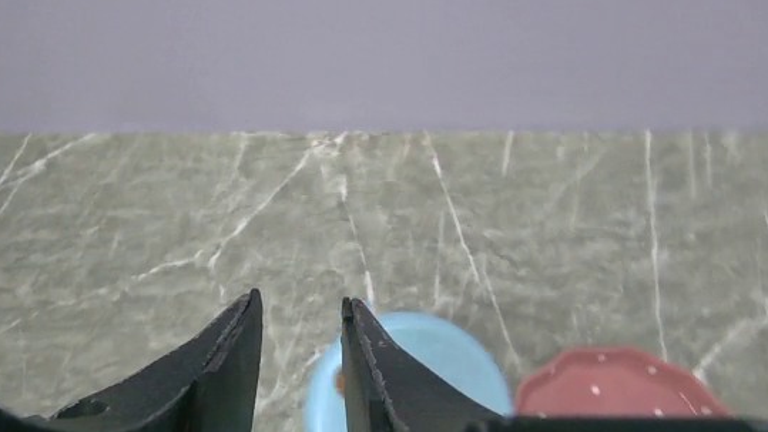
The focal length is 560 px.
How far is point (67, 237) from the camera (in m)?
0.522
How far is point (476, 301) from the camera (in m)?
0.494
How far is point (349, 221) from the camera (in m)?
0.535
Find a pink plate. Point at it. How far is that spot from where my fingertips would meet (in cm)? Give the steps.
Where the fingertips would meet: at (300, 308), depth ≈ 14.9 cm
Pink plate: at (589, 381), depth ≈ 44.8 cm
Forward = object depth − fingertip depth = 44.8 − 14.9 = 29.9 cm
Right of the fingertips ≈ 22.1 cm
Down from the fingertips ≈ 9.5 cm
Distance = √(forward² + right² + down²) = √(29.9² + 22.1² + 9.5²) = 38.4 cm
